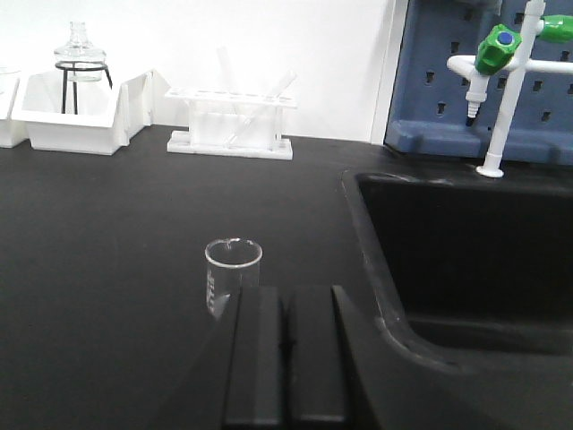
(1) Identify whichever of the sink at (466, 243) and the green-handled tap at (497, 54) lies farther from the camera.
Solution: the sink
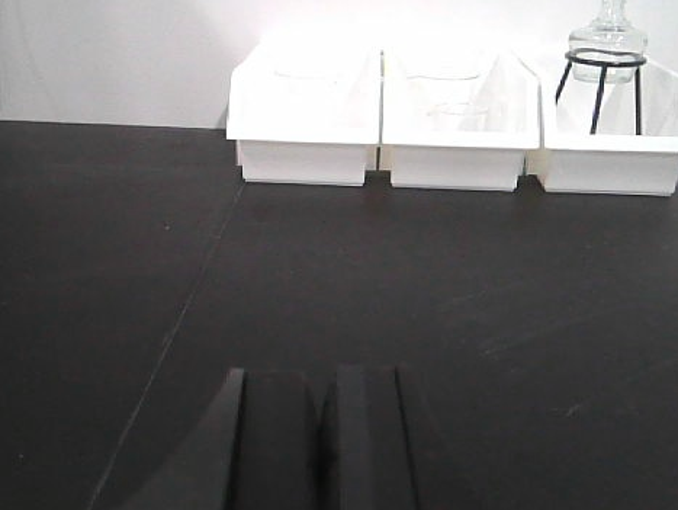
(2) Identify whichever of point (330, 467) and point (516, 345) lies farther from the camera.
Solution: point (516, 345)
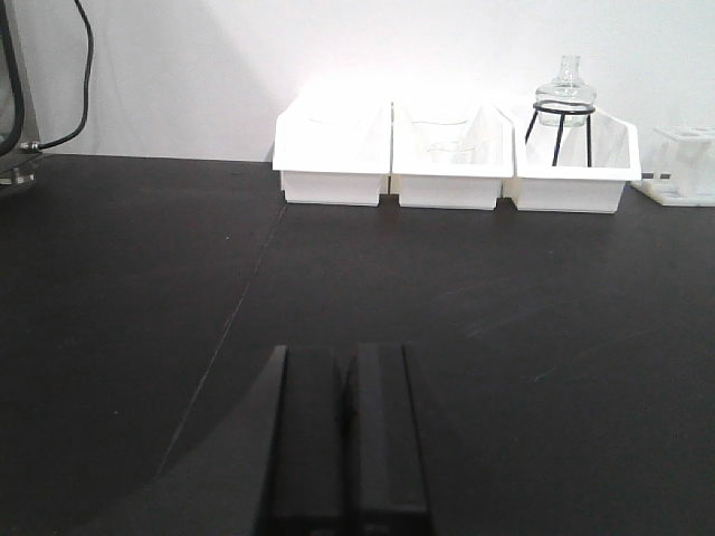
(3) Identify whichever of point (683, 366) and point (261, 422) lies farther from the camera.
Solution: point (683, 366)
